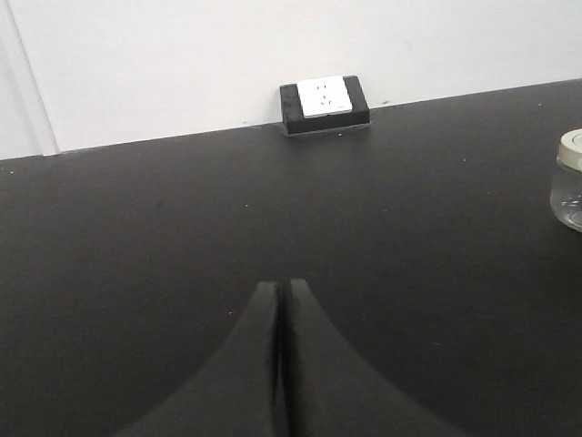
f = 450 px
I'd like the distance from the camera to the spot at (435,266). Answer in inches. No need to be exact. Return JSON.
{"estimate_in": 16}
Looking at this photo, what's the depth of the spot at (100,240)? Answer in inches. No need to be exact. Return JSON.
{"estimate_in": 20}
Is the spot at (575,38) at a shallower depth than the spot at (326,417)? Return JSON.
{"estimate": false}
Of the spot at (219,339) and the spot at (82,59), is the latter farther from the camera? Return JSON.
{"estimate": true}
Work out how far the spot at (393,147) is from the camera's viewpoint. Answer in inches. No need to be exact. Return JSON.
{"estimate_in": 27}
How much distance lies between the spot at (393,147) and the spot at (326,417), point to point? Answer in inches. No need to be exact. Return JSON.
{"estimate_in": 25}
